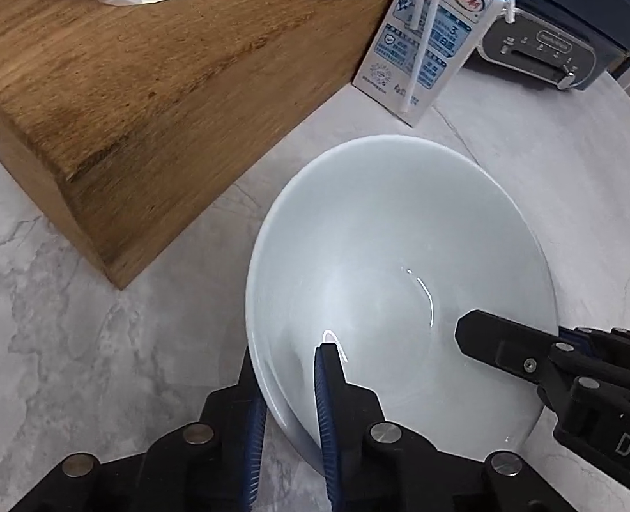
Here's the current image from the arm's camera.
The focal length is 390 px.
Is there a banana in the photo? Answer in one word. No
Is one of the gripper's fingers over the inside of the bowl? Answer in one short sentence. Yes, a gripper finger is over the inside of the bowl.
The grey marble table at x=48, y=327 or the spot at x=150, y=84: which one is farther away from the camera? It's the grey marble table.
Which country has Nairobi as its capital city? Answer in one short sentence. Nairobi is the capital of Kenya.
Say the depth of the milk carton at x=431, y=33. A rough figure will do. Looks like 19 centimetres.
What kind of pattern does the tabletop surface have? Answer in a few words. Grey marble-like veining
